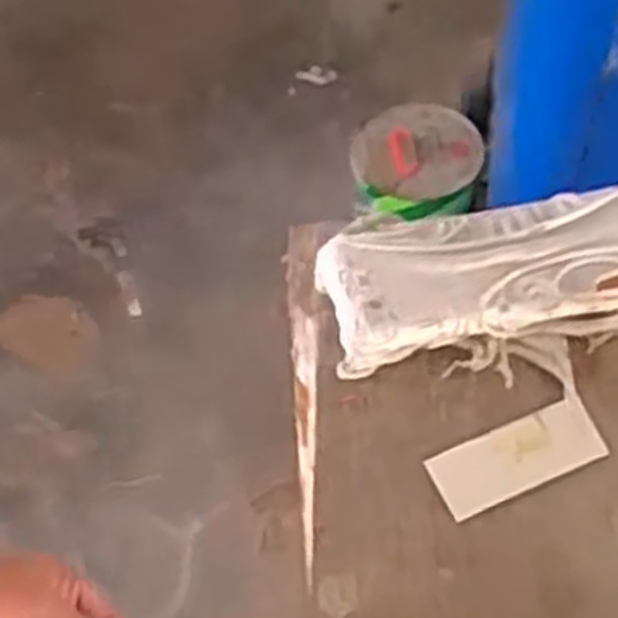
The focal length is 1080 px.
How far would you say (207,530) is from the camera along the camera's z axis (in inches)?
55.57

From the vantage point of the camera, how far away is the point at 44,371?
161.1 cm

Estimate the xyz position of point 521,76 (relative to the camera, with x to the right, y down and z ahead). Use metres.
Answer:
(0.277, -0.301, 1.417)

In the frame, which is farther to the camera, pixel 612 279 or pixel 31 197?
pixel 31 197

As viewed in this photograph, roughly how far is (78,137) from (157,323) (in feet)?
1.447

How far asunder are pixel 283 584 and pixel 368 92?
0.964 m

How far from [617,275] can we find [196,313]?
1048mm

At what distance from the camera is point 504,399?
613 millimetres

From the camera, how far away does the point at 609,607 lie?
1.774 ft

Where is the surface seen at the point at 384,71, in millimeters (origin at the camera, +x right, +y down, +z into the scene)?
(136, -421, 1953)

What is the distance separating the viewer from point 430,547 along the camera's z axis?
0.568 meters

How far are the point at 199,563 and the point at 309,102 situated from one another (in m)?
0.909

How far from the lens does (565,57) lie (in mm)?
1258

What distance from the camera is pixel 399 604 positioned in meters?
0.547

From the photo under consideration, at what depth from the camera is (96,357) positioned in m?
1.614

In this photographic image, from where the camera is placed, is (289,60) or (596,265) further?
(289,60)

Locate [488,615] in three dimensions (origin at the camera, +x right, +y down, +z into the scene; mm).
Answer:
(91, 157, 543)

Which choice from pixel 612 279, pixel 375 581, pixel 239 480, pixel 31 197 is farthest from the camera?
pixel 31 197

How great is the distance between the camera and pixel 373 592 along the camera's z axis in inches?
21.72

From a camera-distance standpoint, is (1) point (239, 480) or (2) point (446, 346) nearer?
(2) point (446, 346)

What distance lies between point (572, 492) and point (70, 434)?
1.069 metres

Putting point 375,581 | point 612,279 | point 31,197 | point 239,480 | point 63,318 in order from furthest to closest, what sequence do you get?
point 31,197 > point 63,318 > point 239,480 > point 612,279 > point 375,581

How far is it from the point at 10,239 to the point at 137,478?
1.649ft
